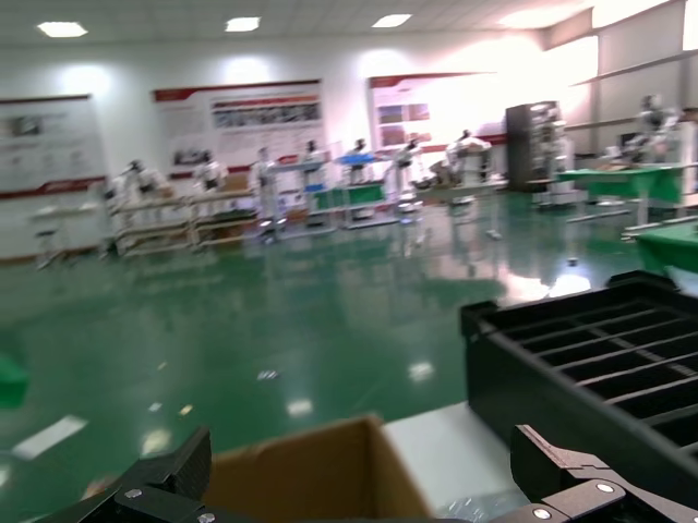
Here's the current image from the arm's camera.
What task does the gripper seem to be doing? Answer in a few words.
Possibly packing or unpacking a box

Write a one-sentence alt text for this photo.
A blurry wrist-camera view of a large room with a shiny green floor, a row of workstations along the far wall, and dark gripper fingers in the foreground.

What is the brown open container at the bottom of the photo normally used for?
It looks like a cardboard box, which is normally used for storing or shipping things.

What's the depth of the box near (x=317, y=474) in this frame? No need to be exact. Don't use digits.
thirty-nine centimetres

